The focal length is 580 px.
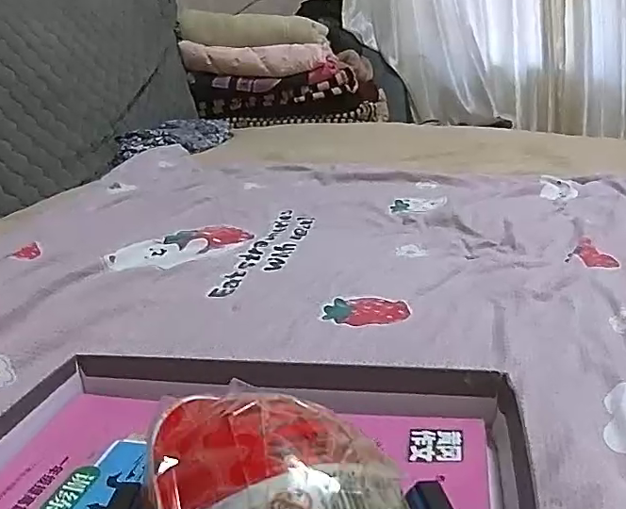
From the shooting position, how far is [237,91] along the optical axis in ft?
6.39

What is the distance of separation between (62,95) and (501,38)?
204.7 cm

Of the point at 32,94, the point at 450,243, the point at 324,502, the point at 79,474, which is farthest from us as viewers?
the point at 32,94

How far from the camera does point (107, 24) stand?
145.9cm

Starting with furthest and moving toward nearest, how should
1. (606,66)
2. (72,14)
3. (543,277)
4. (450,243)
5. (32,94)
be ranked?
(606,66) > (72,14) > (32,94) > (450,243) > (543,277)

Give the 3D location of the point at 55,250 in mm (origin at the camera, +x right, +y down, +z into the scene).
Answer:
(-326, -13, 686)

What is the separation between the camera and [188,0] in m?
2.47

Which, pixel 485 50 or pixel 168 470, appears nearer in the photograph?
pixel 168 470

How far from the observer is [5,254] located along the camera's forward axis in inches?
27.23

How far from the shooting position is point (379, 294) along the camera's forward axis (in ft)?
1.75

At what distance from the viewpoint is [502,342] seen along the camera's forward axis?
0.43 metres

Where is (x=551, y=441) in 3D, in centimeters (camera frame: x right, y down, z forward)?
(14.2, 10.6, 30.8)

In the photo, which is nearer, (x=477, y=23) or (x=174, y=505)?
(x=174, y=505)

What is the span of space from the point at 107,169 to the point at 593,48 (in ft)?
7.35

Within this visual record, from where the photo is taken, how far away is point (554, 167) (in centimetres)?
106.4

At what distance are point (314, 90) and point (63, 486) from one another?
1789 mm

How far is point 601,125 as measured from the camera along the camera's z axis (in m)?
2.52

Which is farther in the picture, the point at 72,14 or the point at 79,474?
the point at 72,14

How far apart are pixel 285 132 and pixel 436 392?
4.504 ft

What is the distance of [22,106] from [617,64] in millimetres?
2519

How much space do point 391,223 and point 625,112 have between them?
2.37 m

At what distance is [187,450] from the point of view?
0.09m

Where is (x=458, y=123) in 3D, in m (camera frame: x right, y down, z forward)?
(0.688, -0.637, 2.653)
